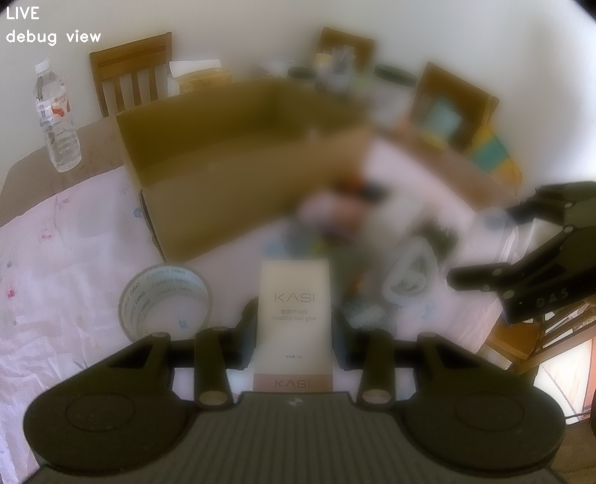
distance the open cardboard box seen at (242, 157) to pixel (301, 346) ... 16.6 centimetres
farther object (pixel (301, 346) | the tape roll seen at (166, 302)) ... The tape roll seen at (166, 302)
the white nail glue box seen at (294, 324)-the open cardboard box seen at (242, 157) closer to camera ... The white nail glue box
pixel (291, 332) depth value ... 13.8 centimetres
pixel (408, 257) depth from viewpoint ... 24.0 centimetres
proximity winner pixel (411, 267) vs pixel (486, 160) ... Pixel (411, 267)
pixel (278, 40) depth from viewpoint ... 121.4 centimetres
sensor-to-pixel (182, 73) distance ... 49.6 centimetres
